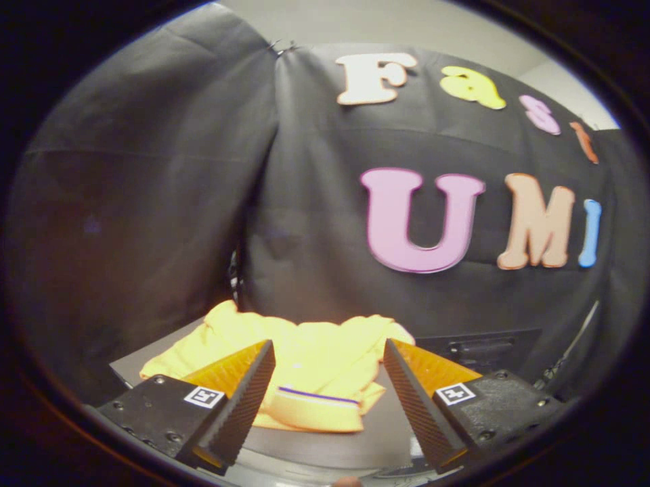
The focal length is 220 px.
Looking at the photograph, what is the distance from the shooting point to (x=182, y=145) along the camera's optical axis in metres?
0.397

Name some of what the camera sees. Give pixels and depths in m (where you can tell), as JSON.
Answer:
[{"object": "grey tabletop", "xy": [362, 439]}, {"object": "yellow garment", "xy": [302, 368]}, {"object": "dark panel", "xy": [478, 348], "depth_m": 0.332}]

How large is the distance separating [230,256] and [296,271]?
0.207 metres

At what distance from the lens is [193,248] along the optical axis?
19.65 inches

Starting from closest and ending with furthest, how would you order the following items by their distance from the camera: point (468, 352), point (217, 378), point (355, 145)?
1. point (217, 378)
2. point (468, 352)
3. point (355, 145)

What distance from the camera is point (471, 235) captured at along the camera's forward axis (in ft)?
1.370

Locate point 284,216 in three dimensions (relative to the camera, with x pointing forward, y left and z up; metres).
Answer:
(0.595, 0.112, 0.086)

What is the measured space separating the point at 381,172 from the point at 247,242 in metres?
0.429

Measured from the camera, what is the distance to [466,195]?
395 millimetres

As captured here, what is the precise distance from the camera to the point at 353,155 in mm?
467

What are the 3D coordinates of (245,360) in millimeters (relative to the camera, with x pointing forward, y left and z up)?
(108, 48, -78)

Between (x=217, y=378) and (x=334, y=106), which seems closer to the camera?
(x=217, y=378)

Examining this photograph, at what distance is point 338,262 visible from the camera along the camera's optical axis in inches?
21.31

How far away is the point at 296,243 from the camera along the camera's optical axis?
23.42 inches

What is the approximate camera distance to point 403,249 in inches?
18.28

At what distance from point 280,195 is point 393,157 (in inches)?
12.43

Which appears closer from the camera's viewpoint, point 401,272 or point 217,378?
point 217,378

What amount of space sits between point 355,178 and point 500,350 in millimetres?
583
